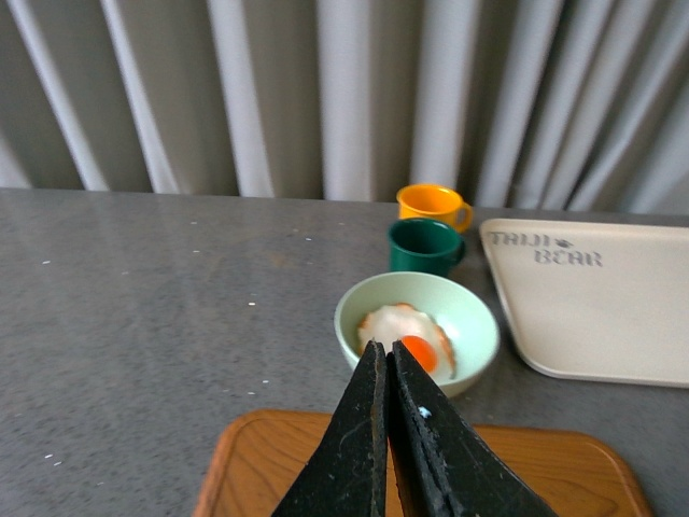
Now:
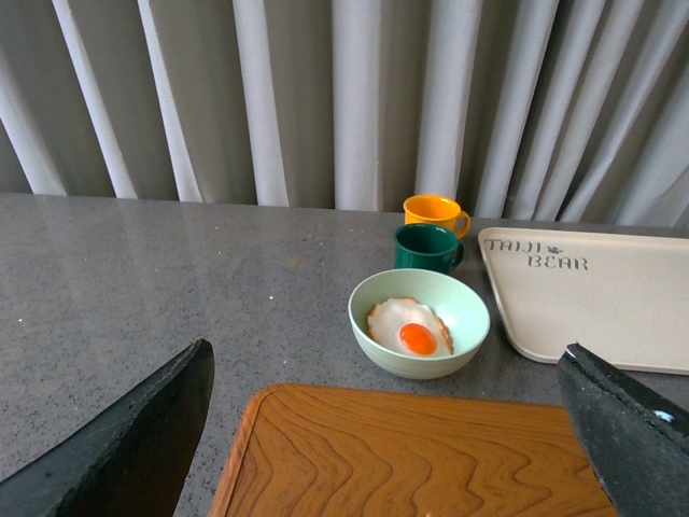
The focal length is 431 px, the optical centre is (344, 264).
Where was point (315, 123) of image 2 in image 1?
[301, 105]
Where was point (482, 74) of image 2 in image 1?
[485, 49]
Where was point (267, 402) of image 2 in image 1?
[243, 435]
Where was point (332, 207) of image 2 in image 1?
[320, 196]
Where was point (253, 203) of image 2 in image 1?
[234, 192]
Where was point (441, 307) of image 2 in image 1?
[442, 315]
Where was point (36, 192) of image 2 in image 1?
out of view
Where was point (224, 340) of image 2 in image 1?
[197, 357]
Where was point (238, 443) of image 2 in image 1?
[208, 488]
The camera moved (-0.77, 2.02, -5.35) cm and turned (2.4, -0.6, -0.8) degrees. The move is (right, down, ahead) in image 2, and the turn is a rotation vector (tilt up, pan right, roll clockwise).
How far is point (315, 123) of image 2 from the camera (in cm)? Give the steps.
Match in image 1: (301, 105)
Lens distortion: small
Without the rotation = (301, 105) rotated by (-2.4, 0.6, 0.8) degrees = (308, 125)
Shift in x = 308 − 315 = -7 px, too small to triangulate
Depth by eye ≈ 66.1 cm
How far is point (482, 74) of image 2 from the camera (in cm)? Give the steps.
Match in image 1: (485, 49)
Lens distortion: small
Without the rotation = (485, 49) rotated by (-2.4, 0.6, 0.8) degrees = (490, 72)
Shift in x = 490 − 482 = 8 px, too small to triangulate
Depth by eye ≈ 58.8 cm
